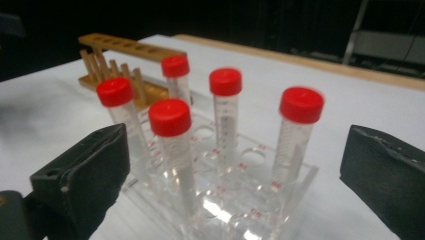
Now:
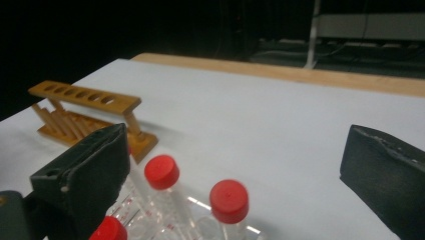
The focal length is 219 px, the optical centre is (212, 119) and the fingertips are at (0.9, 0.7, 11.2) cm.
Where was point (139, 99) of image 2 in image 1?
[185, 53]
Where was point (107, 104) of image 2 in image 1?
[154, 54]
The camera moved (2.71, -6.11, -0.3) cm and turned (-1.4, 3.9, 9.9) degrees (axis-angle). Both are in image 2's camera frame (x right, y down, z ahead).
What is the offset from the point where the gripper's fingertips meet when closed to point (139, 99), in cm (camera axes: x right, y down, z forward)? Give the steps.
Match in image 1: (185, 53)
Lens distortion: small
Corrected for the turn = (185, 53) rotated by (1.4, -3.9, -9.9) degrees = (158, 53)
Shift in y = 53 - 99 = -46 px
Pixels from centre = 53 - 119 = -66 px
Depth = (focal length * move down - pixels from centre * move ahead) / shift = (219 * (-6.11) - (-66) * (-0.3)) / (-46) = (-1338.09 - 19.8) / (-46) = -1357.89 / (-46) = 29.5 cm
Right of the camera = (x - centre x) * depth / focal length = (139 - 212) * 29.5 / 219 = -9.8 cm
Down from the camera = (y - centre y) * depth / focal length = (99 - 119) * 29.5 / 219 = -2.7 cm
Offset = (right, down, depth) - fingertips = (-9.8, -2.7, 29.5) - (0.9, 0.7, 11.2) = (-10.7, -3.4, 18.3) cm
Would closing now pinch that exact spot? no
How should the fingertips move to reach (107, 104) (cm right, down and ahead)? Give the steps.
Match in image 1: (154, 54)
Lens distortion: small
Corrected for the turn = (154, 54) rotated by (1.4, -3.9, -9.9) degrees = (126, 59)
Shift in y = 59 - 104 = -45 px
Pixels from centre = 59 - 119 = -60 px
Depth = (focal length * move down - pixels from centre * move ahead) / shift = (219 * (-6.11) - (-60) * (-0.3)) / (-45) = (-1338.09 - 18) / (-45) = -1356.09 / (-45) = 30.1 cm
Right of the camera = (x - centre x) * depth / focal length = (107 - 212) * 30.1 / 219 = -14.4 cm
Down from the camera = (y - centre y) * depth / focal length = (104 - 119) * 30.1 / 219 = -2.1 cm
Offset = (right, down, depth) - fingertips = (-14.4, -2.1, 30.1) - (0.9, 0.7, 11.2) = (-15.3, -2.8, 18.9) cm
Would closing now pinch that exact spot? no
